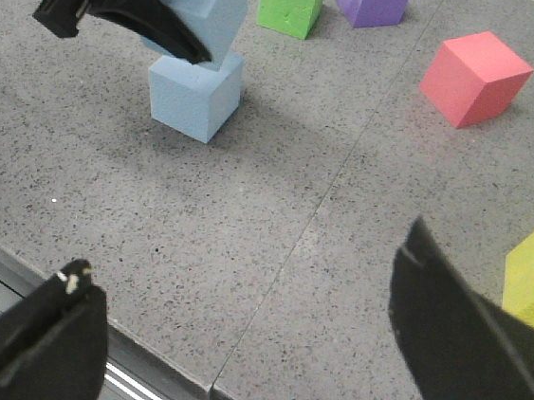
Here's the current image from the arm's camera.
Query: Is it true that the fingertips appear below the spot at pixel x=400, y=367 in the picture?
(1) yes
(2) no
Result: 2
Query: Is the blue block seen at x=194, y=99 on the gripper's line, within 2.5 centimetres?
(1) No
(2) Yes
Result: 1
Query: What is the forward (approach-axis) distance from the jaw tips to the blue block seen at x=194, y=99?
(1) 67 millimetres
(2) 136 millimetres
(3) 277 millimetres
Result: 3
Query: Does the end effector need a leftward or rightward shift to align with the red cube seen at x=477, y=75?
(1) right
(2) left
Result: 1
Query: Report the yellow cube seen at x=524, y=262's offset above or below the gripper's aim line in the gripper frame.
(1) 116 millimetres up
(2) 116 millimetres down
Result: 2
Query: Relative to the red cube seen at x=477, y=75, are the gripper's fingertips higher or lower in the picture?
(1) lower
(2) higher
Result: 1
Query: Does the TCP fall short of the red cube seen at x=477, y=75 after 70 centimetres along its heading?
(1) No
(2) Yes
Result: 1
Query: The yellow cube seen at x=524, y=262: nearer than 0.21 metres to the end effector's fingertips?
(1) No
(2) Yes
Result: 1
